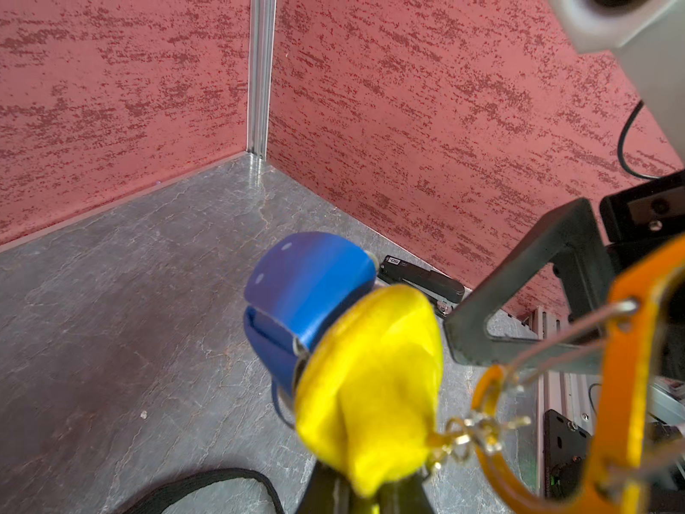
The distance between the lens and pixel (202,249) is 0.467 meters.
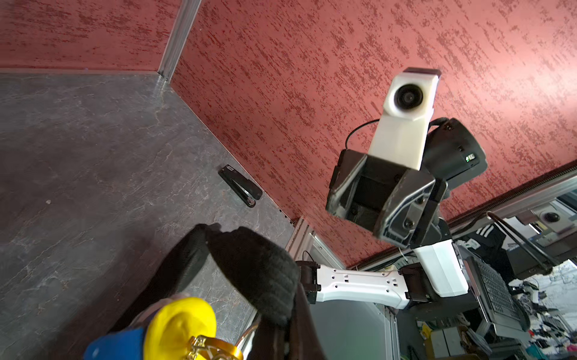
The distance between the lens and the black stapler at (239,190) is 0.644 meters.
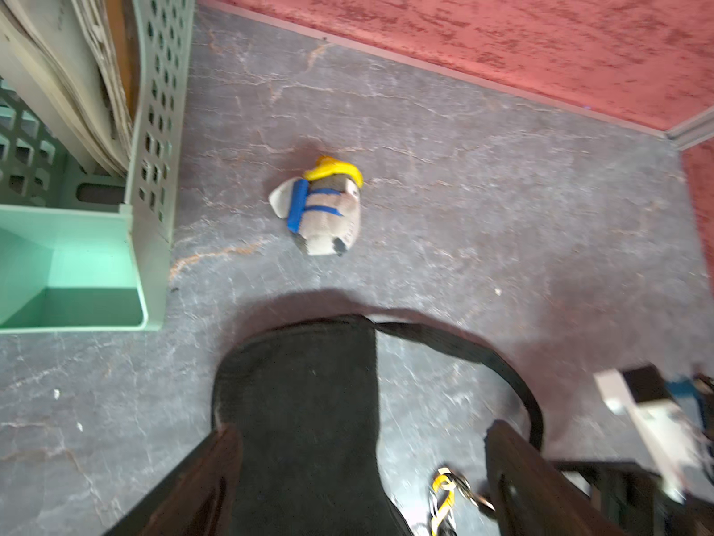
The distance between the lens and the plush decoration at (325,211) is 0.261 meters.
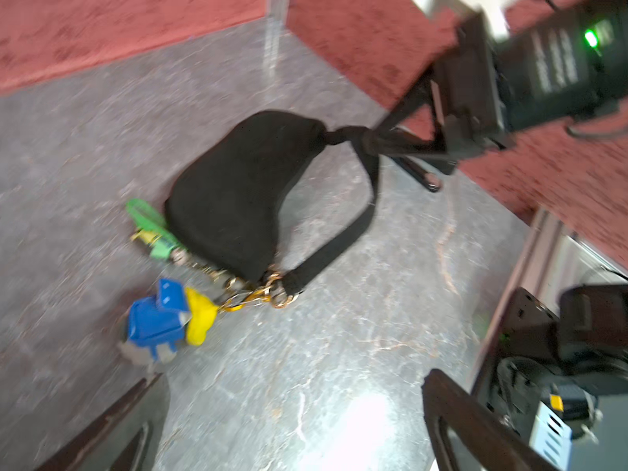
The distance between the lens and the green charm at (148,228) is 0.298 meters.
